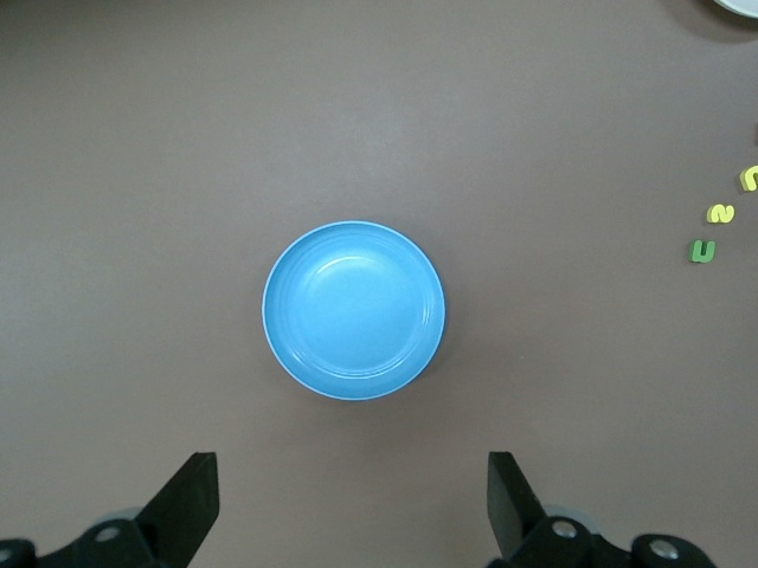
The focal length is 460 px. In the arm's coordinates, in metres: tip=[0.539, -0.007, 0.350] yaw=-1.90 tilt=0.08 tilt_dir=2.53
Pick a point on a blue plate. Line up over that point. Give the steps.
Blue plate: at (353, 301)
Going straight down, the gripper lands at: (380, 294)
Offset right in the image: about -0.029 m
Offset up in the image: about -0.007 m
Image right, in the arm's axes = (cos(yaw), sin(yaw)) = (cos(-1.90), sin(-1.90)) = (-0.323, -0.946)
Image up, in the arm's axes = (-sin(yaw), cos(yaw)) = (0.946, -0.323)
Move = offset right * image right + offset up * image up = -0.029 * (-0.323, -0.946) + (-0.007) * (0.946, -0.323) = (0.003, 0.030) m
Goal = tip + move = (0.539, -0.007) + (0.003, 0.030) = (0.542, 0.023) m
Length of the move = sqrt(0.003^2 + 0.030^2) = 0.030 m
Lined up to begin with (within 0.02 m)? 0.030 >= 0.02, so no
